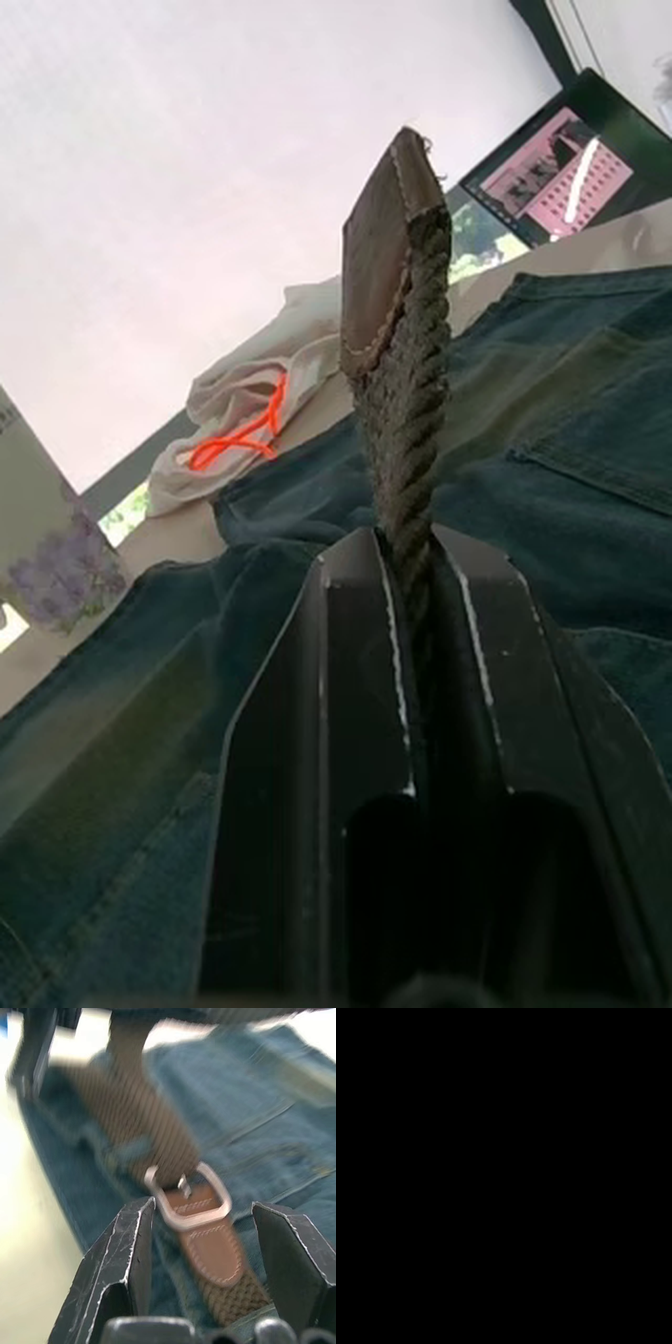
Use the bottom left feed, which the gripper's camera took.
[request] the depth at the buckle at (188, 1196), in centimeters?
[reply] 15.9 centimeters
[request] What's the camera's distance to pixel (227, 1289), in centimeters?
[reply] 13.2 centimeters
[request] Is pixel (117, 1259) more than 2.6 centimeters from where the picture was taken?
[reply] yes
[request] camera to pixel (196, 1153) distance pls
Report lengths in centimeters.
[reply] 16.5 centimeters
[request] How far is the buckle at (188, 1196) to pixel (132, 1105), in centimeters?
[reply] 6.3 centimeters
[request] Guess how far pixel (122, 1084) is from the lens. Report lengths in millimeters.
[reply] 160 millimeters
